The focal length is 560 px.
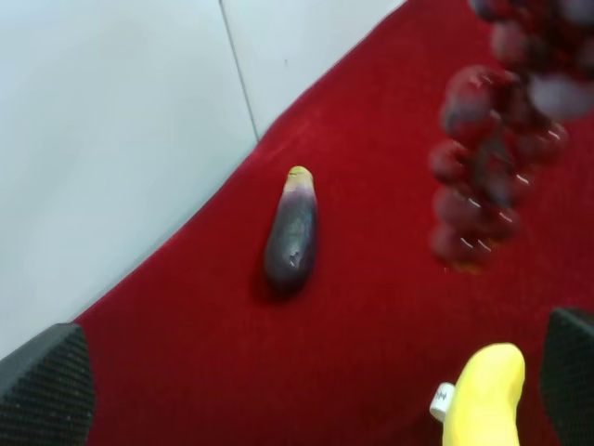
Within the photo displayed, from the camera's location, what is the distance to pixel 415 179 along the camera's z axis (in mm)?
562

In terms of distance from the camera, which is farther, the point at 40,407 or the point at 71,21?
the point at 71,21

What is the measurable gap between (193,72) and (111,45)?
9.5 cm

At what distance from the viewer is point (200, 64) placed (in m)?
0.559

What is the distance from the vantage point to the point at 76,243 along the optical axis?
1.660 ft

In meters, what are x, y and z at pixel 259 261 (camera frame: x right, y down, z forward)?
(-0.037, 0.034, 0.519)

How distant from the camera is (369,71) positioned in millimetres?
716

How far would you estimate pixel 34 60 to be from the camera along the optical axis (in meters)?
0.427

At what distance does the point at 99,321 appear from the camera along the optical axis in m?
0.502

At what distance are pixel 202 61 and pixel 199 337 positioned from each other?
27.0 cm

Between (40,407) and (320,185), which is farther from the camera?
(320,185)

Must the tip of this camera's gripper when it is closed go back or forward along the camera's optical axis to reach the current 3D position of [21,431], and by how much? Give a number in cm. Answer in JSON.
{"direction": "back", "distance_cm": 2.7}

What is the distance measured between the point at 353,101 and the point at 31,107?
36.4cm

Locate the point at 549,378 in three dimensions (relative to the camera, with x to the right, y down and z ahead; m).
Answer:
(0.051, 0.032, 0.117)

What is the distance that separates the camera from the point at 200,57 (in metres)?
0.556

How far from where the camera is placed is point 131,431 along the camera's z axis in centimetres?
42.0

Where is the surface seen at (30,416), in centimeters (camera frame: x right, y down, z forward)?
(-4.5, 3.2, 9.6)

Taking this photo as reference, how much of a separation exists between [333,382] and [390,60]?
0.453 meters

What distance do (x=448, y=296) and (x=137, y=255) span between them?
0.303 m

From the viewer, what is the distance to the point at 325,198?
0.565 m

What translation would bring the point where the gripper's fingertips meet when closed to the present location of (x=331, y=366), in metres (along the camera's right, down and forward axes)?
(0.021, 0.080, 0.310)

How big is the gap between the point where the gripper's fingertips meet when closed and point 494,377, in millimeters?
283

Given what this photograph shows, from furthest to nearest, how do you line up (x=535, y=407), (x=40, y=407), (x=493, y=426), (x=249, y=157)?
(x=249, y=157) → (x=535, y=407) → (x=493, y=426) → (x=40, y=407)

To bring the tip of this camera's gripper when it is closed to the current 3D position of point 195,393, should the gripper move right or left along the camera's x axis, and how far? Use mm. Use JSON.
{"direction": "left", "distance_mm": 83}

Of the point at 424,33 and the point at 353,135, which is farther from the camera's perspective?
the point at 424,33

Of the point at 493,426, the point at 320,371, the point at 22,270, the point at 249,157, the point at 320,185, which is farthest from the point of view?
the point at 249,157

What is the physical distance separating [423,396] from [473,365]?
0.158 feet
